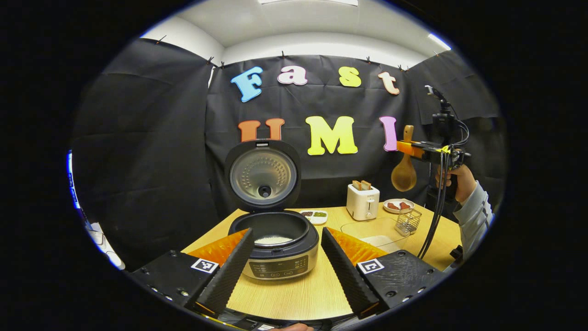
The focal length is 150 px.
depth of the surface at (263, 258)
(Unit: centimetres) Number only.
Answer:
21.6
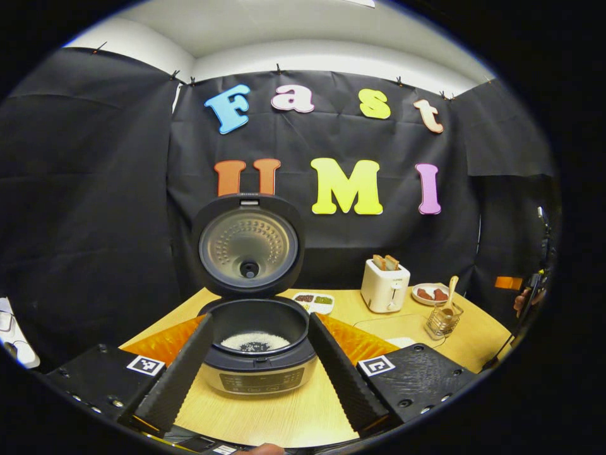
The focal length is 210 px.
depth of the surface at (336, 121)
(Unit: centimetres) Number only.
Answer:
88.8
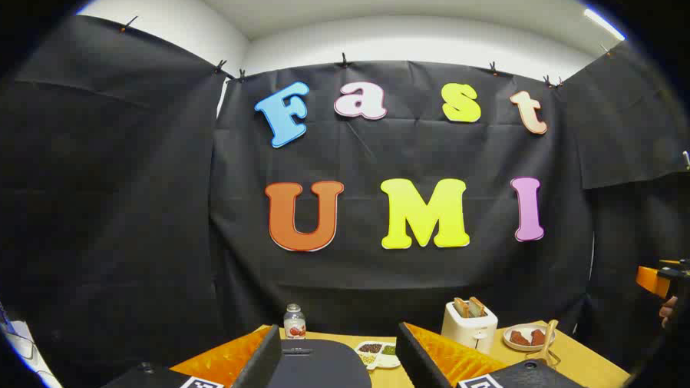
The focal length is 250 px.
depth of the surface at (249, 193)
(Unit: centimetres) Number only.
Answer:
94.3
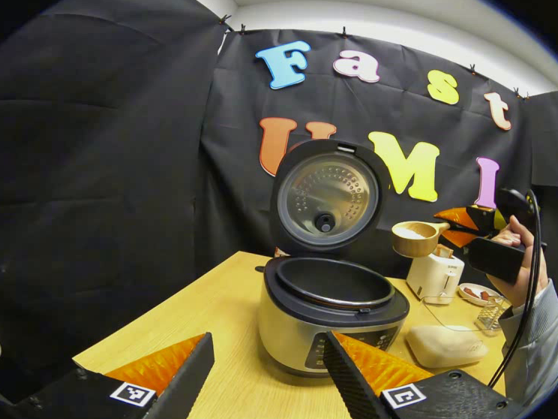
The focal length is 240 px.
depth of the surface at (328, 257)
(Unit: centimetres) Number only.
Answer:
43.6
